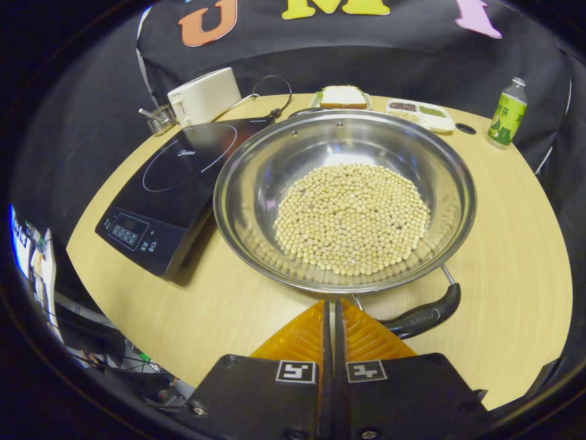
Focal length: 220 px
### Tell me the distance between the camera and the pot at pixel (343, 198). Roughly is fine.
~25 cm.

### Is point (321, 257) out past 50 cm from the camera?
Nope.

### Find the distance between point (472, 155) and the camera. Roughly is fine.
~29 cm.

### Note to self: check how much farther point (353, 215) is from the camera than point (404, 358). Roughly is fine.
~17 cm.

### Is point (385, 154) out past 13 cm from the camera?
Yep.

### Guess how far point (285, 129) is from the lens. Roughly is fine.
~27 cm.

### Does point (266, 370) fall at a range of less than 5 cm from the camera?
Nope.

